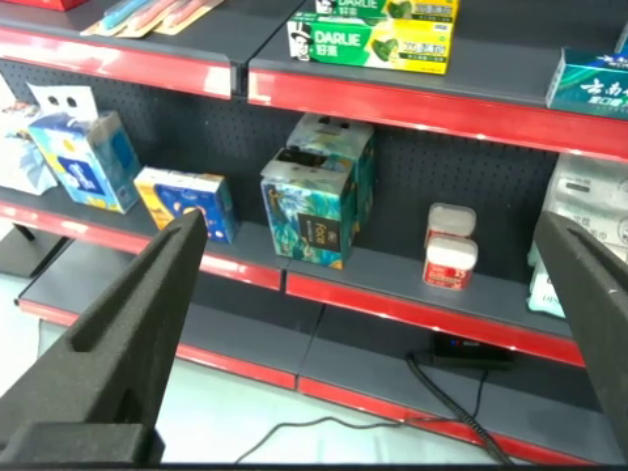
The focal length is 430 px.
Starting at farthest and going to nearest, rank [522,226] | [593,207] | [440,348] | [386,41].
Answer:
1. [440,348]
2. [522,226]
3. [593,207]
4. [386,41]

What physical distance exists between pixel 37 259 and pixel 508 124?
140.0 centimetres

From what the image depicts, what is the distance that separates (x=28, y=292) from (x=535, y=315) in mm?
1197

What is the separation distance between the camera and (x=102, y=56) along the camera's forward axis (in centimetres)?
55.1

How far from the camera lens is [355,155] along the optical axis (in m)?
0.691

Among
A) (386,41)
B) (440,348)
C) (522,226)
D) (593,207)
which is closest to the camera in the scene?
(386,41)

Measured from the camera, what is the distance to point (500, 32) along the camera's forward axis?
0.539 m

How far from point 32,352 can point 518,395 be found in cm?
127.0

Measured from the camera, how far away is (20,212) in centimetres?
91.0

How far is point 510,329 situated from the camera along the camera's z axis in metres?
0.677

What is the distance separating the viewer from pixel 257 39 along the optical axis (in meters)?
0.535

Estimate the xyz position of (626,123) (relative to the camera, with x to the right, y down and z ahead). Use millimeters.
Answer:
(305, -110, 400)

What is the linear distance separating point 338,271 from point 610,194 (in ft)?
1.542

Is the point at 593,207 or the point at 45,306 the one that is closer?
the point at 593,207

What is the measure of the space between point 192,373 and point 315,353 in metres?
0.366

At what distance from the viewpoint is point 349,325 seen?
1056mm

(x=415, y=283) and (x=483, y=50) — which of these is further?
(x=415, y=283)

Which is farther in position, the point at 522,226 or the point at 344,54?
the point at 522,226

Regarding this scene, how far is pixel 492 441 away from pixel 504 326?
1.236ft

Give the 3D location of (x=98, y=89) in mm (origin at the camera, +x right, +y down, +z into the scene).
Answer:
(-474, -323, 984)

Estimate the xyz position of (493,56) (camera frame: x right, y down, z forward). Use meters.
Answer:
(0.212, -0.209, 0.491)

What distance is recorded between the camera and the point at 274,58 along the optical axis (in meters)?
0.501

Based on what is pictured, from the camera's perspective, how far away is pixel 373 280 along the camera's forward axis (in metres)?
0.746
